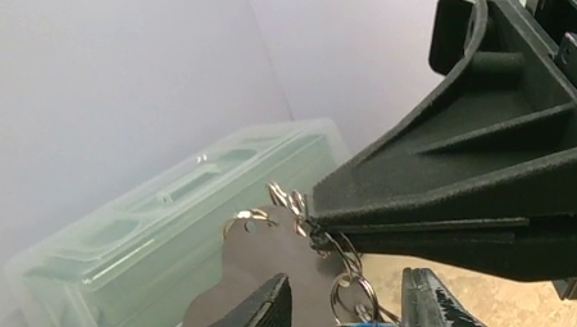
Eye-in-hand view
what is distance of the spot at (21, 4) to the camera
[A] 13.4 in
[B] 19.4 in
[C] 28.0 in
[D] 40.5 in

C

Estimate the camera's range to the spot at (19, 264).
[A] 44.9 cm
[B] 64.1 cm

B

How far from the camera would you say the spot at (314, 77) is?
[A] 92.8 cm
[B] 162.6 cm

A

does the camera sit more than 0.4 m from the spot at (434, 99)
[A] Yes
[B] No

B

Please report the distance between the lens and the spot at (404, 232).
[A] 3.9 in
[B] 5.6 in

B

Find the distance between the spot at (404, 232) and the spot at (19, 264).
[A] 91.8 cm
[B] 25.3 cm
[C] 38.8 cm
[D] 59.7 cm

D

